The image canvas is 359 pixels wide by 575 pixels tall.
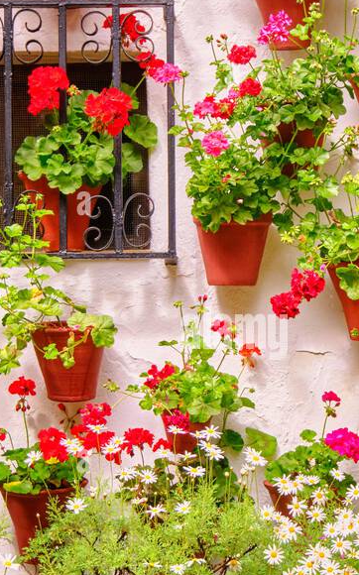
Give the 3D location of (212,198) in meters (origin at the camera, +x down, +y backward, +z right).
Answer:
(-0.25, -3.66, 0.09)

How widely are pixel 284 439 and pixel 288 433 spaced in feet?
0.07

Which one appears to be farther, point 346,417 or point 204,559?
point 346,417

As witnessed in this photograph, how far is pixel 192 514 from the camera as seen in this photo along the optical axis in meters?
3.19

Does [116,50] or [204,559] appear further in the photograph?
[116,50]

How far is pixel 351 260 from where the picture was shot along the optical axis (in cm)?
362

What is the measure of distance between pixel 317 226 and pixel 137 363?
69 cm

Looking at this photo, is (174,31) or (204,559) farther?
(174,31)

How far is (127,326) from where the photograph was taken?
388cm

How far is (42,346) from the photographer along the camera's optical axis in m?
3.69

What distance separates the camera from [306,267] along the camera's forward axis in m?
3.60

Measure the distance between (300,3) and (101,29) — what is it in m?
0.62

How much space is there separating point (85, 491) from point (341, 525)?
0.85 meters

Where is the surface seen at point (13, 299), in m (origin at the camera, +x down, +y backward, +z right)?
(0.04, -3.70, -0.47)

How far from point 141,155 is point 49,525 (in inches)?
45.3

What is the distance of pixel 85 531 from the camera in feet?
10.7

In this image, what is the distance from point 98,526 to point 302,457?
66 cm

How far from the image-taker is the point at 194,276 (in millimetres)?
3879

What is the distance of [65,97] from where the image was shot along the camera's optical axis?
4.01 meters

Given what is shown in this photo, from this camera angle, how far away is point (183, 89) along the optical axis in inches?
153

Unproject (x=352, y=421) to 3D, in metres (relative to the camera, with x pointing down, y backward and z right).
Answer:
(0.40, -3.83, 0.52)
